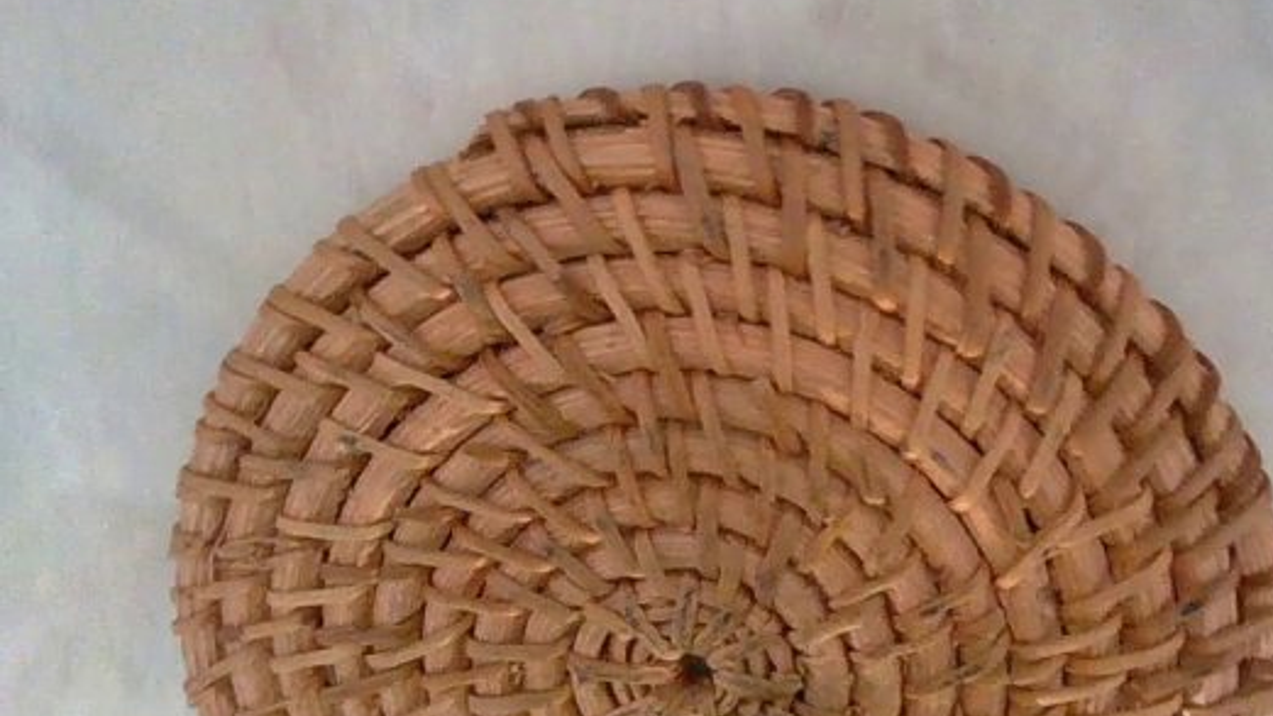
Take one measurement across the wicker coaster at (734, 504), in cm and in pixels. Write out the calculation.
Actual size ≈ 9.4 cm
Opposite edges: (176, 524), (1270, 492)
Apparent size = √((1270 - 176)² + (524 - 492)²) = 1094 px
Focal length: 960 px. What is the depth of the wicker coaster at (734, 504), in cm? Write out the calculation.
Depth = focal length · actual size / apparent size = 960 · 9.4 / 1094 = 8.2 cm
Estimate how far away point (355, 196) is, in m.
0.085
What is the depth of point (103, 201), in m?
0.087
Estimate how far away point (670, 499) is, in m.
0.083
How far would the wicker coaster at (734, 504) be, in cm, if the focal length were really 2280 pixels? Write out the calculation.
Depth = focal length · actual size / apparent size = 2280 · 9.4 / 1094 = 19.6 cm
